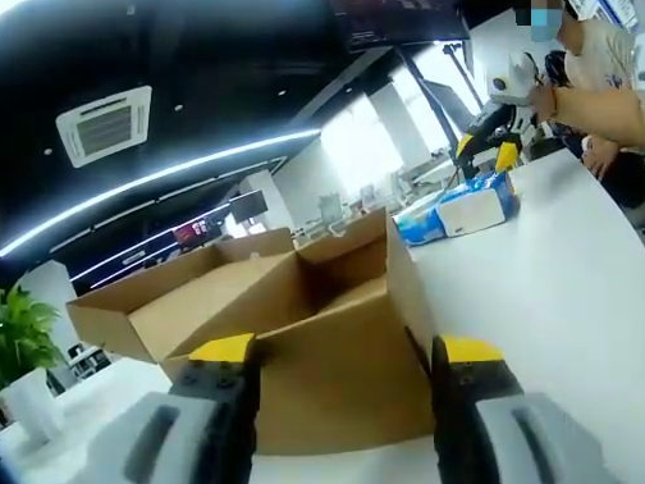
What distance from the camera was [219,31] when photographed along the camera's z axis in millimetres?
1729

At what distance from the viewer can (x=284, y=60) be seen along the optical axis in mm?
2750

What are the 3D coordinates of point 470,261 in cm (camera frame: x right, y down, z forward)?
(17.5, 2.6, 28.7)

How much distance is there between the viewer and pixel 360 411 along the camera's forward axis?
11.0 centimetres

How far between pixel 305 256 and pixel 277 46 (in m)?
3.003

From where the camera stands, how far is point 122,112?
5.508 feet

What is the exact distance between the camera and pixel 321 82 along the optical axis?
3.799 m

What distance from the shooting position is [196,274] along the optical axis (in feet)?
1.169

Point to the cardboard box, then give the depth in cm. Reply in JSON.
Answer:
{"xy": [296, 334], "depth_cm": 10.4}

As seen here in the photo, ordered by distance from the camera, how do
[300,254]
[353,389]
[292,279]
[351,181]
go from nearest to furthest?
[353,389] → [292,279] → [300,254] → [351,181]

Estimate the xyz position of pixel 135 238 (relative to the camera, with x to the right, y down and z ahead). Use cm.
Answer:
(-406.7, 1.3, 480.8)

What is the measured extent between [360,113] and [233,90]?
2.769 metres

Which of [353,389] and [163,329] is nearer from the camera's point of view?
[353,389]

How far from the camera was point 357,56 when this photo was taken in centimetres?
342.5

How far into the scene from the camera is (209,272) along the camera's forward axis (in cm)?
37.1

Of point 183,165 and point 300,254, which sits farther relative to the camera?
point 183,165

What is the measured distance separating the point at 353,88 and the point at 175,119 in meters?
3.412

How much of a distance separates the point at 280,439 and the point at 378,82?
533.3 centimetres
